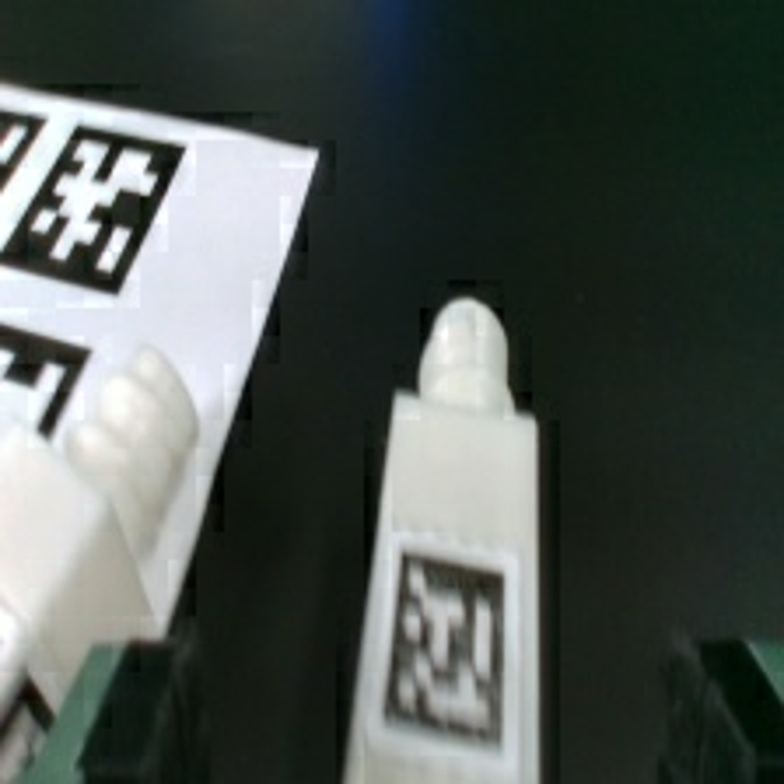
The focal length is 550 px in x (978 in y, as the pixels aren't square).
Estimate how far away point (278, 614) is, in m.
0.134
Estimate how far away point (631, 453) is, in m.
0.152
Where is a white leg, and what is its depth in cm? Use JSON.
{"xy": [456, 491], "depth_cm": 11.0}
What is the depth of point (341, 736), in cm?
12.2
